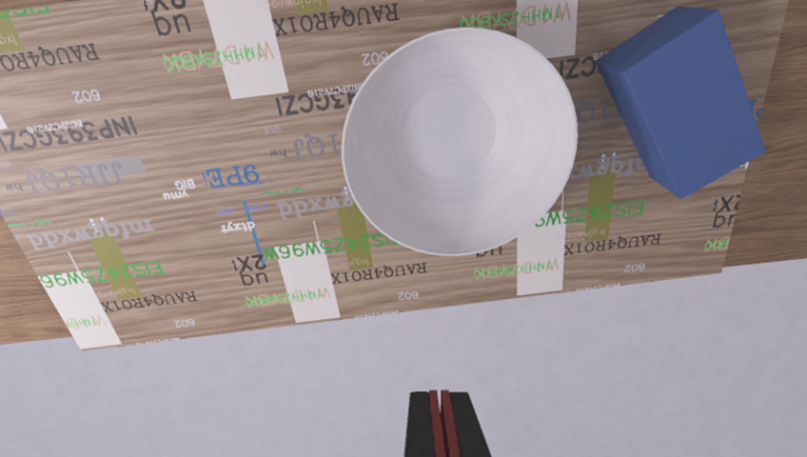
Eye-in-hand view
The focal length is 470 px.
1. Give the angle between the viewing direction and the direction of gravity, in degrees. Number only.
28
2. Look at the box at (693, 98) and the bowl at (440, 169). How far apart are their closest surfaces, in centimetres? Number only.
3.7
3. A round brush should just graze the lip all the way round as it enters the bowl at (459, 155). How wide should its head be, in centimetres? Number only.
15.8
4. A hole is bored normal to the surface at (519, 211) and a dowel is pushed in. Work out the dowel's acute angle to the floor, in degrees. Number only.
31
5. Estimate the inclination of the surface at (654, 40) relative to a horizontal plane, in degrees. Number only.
90
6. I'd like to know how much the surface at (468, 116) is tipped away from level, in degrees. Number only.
0
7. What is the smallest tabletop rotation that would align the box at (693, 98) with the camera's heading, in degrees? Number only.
30
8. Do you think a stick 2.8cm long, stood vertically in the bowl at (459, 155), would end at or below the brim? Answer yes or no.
yes
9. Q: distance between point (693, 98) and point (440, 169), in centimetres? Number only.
18.1
